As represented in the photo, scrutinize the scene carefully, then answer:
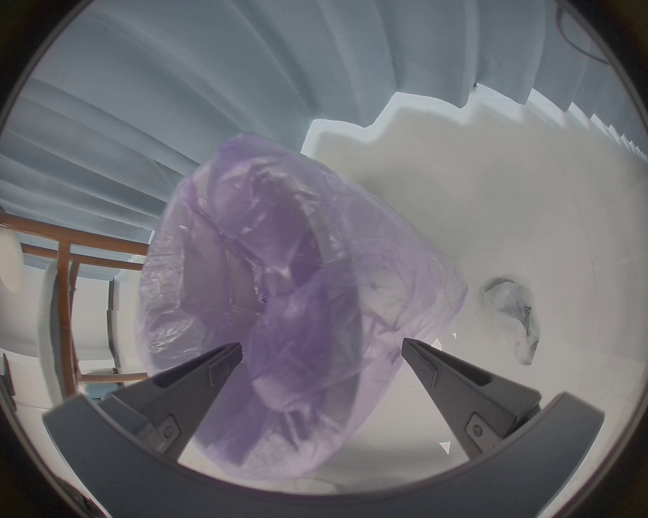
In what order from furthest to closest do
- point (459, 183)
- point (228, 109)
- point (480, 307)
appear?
point (228, 109) > point (459, 183) > point (480, 307)

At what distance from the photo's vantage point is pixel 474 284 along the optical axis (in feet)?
0.699

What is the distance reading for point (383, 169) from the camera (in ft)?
0.977

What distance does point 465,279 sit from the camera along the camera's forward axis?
0.725ft

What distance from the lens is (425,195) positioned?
0.263m

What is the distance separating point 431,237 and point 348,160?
0.221m

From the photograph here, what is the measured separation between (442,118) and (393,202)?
23.0 centimetres

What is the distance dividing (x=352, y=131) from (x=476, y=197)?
28.7 cm

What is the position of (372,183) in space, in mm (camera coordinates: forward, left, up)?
(305, -93, 143)

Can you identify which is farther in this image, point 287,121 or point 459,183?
point 287,121

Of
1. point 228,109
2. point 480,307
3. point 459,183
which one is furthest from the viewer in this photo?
point 228,109

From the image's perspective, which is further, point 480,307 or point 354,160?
point 354,160

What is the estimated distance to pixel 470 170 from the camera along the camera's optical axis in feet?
0.752

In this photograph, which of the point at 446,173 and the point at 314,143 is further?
the point at 314,143

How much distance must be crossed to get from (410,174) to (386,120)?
0.499 ft

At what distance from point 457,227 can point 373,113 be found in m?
0.279

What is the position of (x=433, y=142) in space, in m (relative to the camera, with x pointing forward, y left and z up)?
(0.261, -0.212, 0.226)

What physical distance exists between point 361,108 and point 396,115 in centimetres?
9.4

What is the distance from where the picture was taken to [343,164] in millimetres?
333

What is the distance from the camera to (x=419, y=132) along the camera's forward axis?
27.3cm

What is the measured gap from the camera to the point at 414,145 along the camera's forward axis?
0.907 feet

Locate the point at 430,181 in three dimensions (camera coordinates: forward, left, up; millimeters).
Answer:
(261, -187, 138)

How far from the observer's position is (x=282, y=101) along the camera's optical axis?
10.36 inches
